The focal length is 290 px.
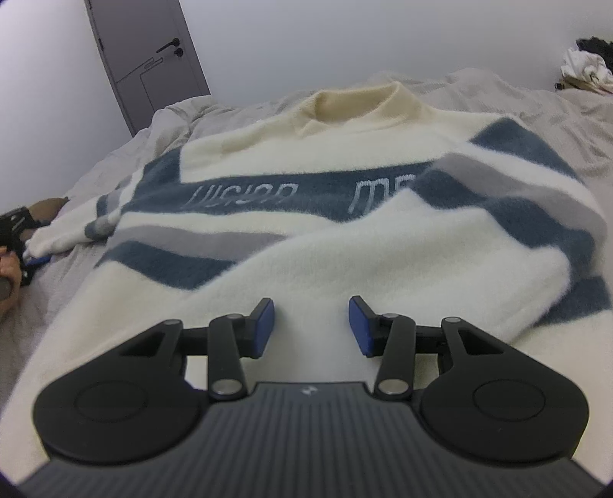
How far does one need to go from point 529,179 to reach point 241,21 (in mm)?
1340

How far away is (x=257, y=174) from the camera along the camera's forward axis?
34.6cm

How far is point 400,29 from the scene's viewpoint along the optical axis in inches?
32.17

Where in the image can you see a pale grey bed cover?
(575,126)

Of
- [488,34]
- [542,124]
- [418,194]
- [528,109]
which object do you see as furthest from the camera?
[488,34]

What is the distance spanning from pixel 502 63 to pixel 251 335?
1.198m

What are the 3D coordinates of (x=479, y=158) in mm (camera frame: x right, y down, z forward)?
(155, -76, 222)

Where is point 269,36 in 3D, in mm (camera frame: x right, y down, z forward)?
(-182, -904, 1010)

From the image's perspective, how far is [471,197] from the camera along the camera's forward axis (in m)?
0.203

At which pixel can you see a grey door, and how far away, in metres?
(145, 57), 1.271 metres

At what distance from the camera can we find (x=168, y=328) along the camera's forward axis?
0.273ft

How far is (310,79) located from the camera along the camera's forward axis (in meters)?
1.105

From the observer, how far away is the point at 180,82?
1337 mm

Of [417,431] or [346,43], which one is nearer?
[417,431]

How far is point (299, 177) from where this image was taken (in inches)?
12.67

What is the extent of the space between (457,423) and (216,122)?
801 millimetres

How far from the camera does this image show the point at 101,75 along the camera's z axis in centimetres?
141.6

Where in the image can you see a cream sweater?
(306, 238)

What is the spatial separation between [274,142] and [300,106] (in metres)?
0.076

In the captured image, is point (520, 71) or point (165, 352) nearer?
point (165, 352)
